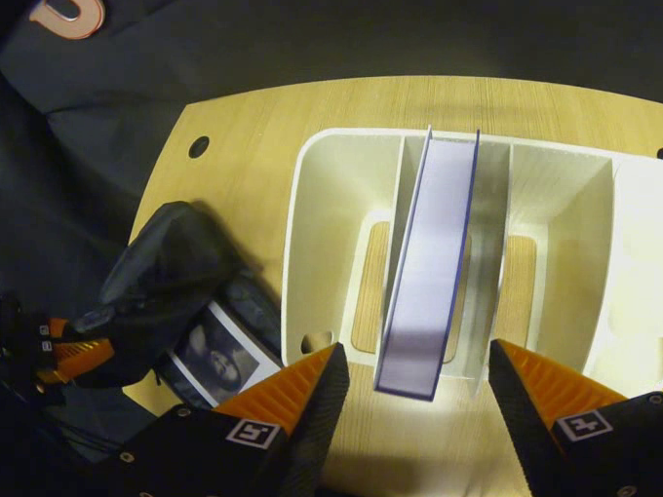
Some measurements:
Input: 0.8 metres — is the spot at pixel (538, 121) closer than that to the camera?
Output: Yes.
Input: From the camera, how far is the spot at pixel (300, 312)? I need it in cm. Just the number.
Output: 29.3
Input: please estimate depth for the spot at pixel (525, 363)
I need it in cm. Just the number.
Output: 10.3
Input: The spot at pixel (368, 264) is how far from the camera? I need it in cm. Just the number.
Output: 38.2
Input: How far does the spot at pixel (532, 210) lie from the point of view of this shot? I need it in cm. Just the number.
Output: 27.7
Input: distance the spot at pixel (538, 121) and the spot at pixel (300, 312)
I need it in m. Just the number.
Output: 0.424
